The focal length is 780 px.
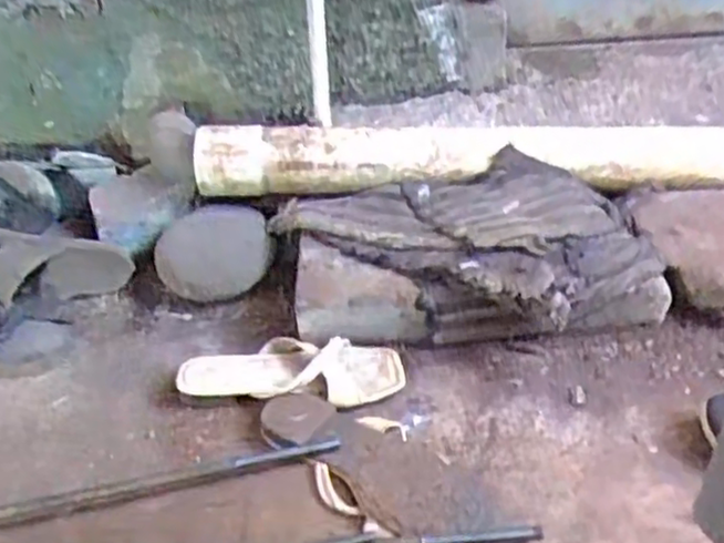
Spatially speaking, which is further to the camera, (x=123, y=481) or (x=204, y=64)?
(x=204, y=64)

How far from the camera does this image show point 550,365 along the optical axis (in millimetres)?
862

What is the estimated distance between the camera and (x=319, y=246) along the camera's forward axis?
0.965 meters

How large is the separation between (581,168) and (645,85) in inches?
8.80

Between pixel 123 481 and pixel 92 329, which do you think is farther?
pixel 92 329

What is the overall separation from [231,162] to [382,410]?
42.7 cm

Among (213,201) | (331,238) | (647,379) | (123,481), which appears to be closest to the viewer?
(123,481)

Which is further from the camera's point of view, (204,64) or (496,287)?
(204,64)

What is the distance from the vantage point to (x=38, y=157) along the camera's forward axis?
122.5 centimetres

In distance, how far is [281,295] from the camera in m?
1.006

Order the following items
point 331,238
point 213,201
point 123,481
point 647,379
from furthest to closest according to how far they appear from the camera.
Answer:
1. point 213,201
2. point 331,238
3. point 647,379
4. point 123,481

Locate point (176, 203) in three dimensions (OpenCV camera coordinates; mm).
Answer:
(-262, -96, 1096)

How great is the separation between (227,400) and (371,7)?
62.1 centimetres

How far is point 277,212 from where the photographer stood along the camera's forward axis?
1097 mm

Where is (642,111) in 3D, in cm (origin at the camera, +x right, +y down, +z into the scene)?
(40.4, -23.0, 111.8)

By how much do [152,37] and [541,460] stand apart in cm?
82.1

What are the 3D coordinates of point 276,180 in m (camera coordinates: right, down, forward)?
(-0.118, -0.125, 1.066)

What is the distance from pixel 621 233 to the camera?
3.068 feet

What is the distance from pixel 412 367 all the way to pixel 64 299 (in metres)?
0.488

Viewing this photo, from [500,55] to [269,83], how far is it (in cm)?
35.7

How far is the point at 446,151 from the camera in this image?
104.5 centimetres

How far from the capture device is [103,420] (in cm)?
86.4

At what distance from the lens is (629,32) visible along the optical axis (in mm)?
1207
